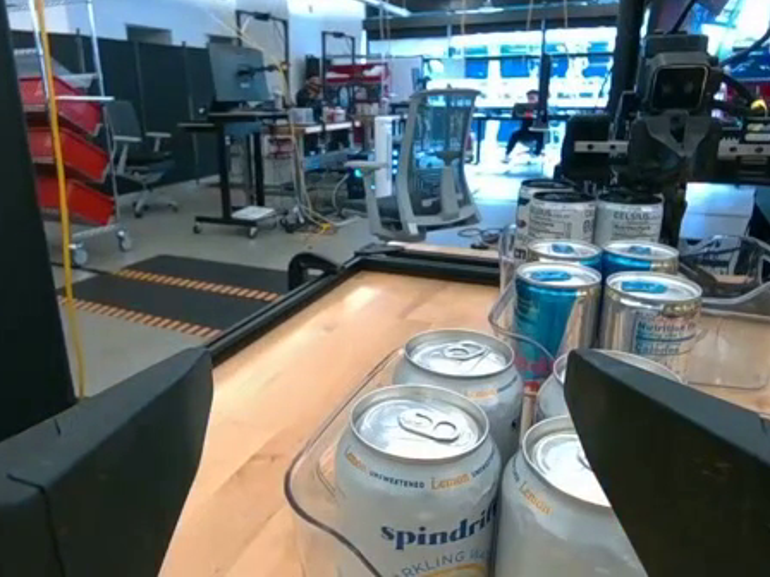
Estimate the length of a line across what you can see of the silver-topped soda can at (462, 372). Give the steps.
Real span ≈ 6.4 cm
Endpoints: (412, 338), (521, 413)
Apparent span = √((521 - 412)² + (413 - 338)²) = 132 px
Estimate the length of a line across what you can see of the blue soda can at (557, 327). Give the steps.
Real span ≈ 5.1 cm
Endpoints: (513, 323), (595, 331)
Apparent span = √((595 - 513)² + (331 - 323)²) = 82 px
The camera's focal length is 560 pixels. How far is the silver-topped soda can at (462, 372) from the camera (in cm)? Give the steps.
Distance = focal length × real span / apparent span = 560 × 6.4 / 132 = 27.2 cm
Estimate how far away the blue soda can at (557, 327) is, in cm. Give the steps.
Distance = focal length × real span / apparent span = 560 × 5.1 / 82 = 34.8 cm
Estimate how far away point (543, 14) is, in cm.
445.6
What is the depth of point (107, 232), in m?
4.972
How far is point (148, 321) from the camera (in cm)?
310.7
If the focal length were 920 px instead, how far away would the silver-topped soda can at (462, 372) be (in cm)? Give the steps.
Distance = focal length × real span / apparent span = 920 × 6.4 / 132 = 44.6 cm
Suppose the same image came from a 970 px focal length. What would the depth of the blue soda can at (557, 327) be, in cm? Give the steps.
Distance = focal length × real span / apparent span = 970 × 5.1 / 82 = 60.3 cm
